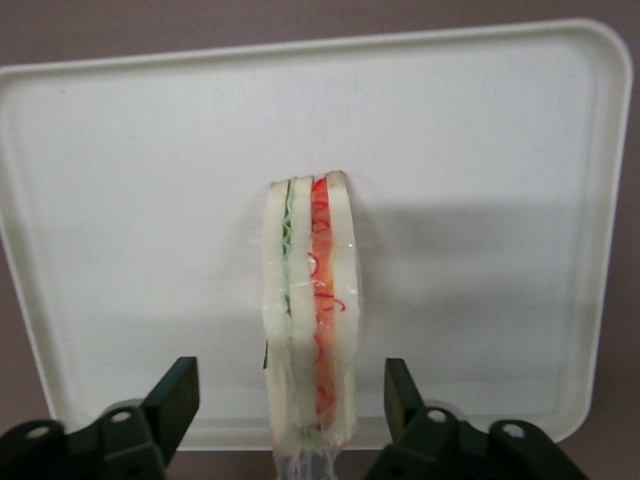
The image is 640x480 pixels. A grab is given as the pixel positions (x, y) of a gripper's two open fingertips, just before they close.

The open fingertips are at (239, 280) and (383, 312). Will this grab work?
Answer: Yes

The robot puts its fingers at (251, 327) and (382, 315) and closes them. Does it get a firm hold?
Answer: Yes

